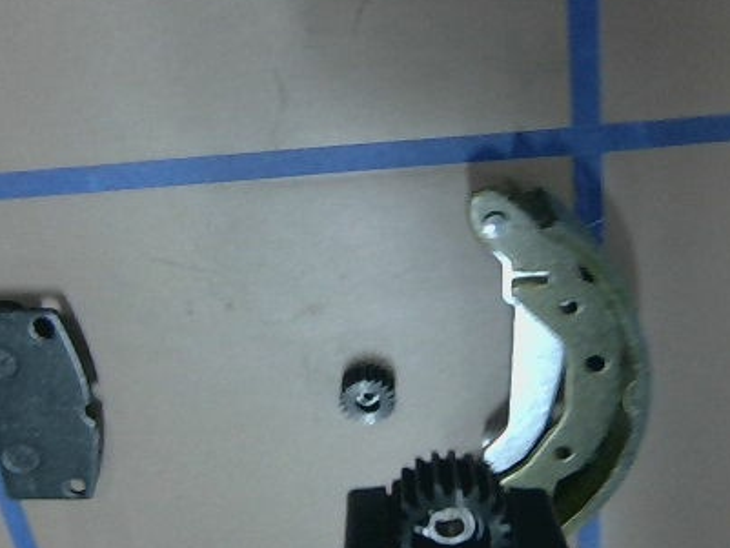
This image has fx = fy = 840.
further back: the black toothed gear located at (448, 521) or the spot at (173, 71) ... the spot at (173, 71)
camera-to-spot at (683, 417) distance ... 335 mm
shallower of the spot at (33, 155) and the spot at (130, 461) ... the spot at (33, 155)
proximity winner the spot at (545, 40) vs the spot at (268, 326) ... the spot at (545, 40)
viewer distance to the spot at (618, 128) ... 281 mm
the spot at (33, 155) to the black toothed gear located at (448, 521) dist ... 206 mm
